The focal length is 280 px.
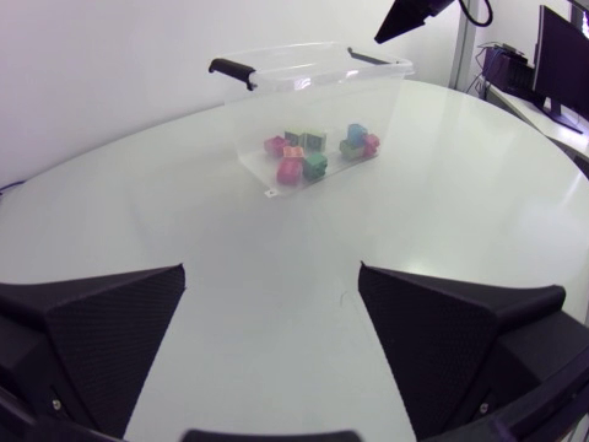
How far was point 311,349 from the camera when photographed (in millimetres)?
244

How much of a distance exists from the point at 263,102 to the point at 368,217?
205mm

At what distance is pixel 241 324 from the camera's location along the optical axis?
26.0 cm

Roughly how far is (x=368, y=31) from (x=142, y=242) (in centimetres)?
94.4

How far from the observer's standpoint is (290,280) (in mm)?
301

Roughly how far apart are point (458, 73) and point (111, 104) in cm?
119.1

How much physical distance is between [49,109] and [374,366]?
72.2 centimetres

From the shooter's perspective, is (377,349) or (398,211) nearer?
(377,349)

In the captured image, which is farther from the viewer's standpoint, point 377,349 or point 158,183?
point 158,183

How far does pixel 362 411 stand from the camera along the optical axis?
19.9 centimetres

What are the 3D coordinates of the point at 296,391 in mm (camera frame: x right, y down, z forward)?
(5, 151, 214)

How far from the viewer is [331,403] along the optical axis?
206 mm

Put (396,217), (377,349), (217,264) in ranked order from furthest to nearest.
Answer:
(396,217) → (217,264) → (377,349)

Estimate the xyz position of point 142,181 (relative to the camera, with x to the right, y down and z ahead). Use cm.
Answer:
(-25.8, -6.5, 42.2)

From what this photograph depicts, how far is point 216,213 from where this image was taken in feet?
1.22

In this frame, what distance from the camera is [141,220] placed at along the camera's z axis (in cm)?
35.6

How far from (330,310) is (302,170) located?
203 millimetres

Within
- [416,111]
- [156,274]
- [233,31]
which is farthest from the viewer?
[416,111]

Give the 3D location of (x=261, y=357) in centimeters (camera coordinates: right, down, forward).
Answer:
(-2.8, 12.8, 23.6)

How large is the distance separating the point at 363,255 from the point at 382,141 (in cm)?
24.7

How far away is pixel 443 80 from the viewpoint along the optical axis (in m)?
1.26

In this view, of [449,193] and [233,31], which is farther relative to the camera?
[233,31]

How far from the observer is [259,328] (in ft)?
0.85
